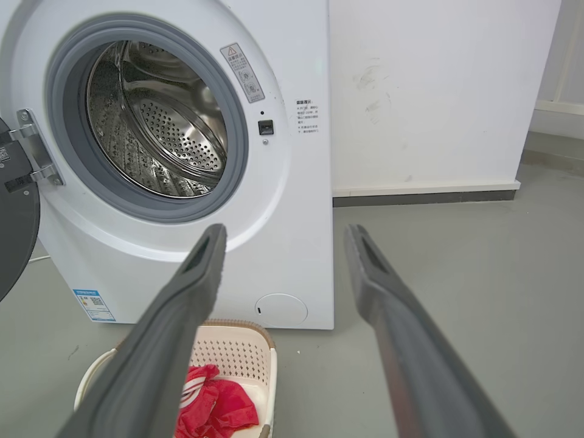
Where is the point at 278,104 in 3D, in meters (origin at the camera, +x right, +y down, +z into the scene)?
(-0.021, -0.168, 0.435)

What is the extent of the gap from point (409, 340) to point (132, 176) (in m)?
0.699

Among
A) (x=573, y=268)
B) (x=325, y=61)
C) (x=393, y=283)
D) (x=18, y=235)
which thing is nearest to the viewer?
(x=393, y=283)

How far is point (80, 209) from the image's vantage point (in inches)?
22.33

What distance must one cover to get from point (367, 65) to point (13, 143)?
35.07 inches

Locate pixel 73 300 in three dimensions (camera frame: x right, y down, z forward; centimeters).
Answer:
(-65.3, 24.2, 85.7)

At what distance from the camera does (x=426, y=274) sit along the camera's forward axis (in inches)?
33.03

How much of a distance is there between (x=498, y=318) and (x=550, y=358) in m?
0.118

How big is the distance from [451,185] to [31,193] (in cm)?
119.3

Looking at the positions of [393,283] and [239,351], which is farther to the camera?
[239,351]

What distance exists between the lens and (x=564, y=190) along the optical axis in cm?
113.9

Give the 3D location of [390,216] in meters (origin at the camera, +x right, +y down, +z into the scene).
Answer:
(0.351, -0.009, 1.090)

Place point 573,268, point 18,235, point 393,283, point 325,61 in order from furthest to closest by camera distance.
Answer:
1. point 573,268
2. point 18,235
3. point 325,61
4. point 393,283

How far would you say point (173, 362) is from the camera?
2.63 inches

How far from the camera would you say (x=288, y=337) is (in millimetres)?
697

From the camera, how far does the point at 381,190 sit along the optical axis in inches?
43.81

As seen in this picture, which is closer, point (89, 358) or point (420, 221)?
point (89, 358)

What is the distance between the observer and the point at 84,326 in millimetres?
768

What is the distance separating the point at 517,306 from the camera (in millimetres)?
723

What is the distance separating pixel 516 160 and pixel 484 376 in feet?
2.569

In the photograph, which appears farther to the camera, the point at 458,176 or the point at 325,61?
the point at 458,176

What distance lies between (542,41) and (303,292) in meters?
0.995

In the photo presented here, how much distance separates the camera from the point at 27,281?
3.107 ft
